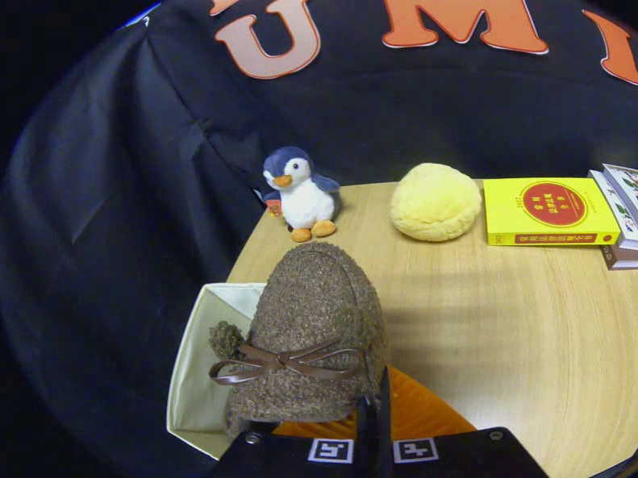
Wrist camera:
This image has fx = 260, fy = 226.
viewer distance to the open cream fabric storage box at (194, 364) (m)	0.314
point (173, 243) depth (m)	0.873
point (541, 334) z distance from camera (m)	0.258
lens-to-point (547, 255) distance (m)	0.334
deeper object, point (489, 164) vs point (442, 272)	point (489, 164)
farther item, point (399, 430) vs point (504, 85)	point (504, 85)
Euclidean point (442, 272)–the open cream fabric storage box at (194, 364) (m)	0.434
